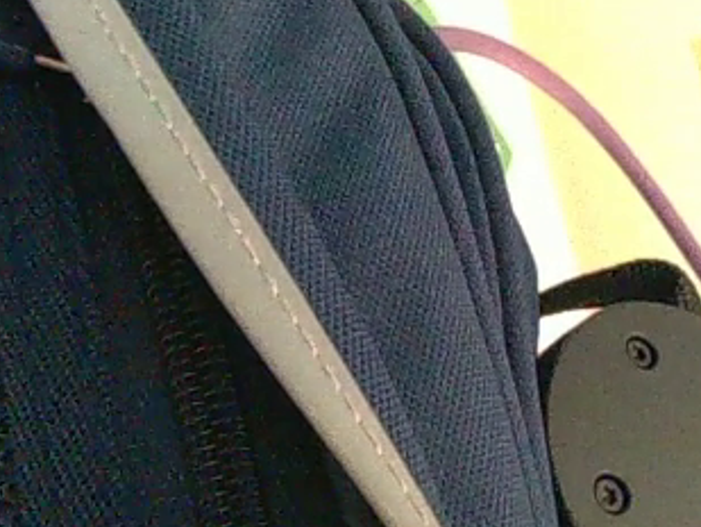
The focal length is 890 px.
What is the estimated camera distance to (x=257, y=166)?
99 mm

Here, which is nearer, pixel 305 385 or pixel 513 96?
pixel 305 385

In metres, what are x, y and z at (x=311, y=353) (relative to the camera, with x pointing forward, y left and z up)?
(0.087, 0.003, -0.009)

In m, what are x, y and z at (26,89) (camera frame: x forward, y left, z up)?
(0.117, 0.040, 0.022)

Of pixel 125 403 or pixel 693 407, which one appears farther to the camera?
pixel 693 407

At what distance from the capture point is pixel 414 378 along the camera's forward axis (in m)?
0.10

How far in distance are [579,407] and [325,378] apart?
2.44 inches

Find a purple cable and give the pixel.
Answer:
(627, 162)

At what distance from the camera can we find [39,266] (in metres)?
0.11

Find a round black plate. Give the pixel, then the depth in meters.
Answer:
(695, 482), 0.135 meters

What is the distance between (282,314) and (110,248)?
0.113 ft

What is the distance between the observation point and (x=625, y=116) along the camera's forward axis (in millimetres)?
714

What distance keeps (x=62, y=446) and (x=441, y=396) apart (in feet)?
0.14

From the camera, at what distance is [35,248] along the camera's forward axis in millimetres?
111

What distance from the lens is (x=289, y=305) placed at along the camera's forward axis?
8.9 centimetres

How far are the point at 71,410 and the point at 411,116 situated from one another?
5.6 centimetres

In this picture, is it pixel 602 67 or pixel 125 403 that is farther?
pixel 602 67

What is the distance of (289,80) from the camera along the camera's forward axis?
11.6 cm

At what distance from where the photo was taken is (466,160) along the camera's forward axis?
0.13 meters
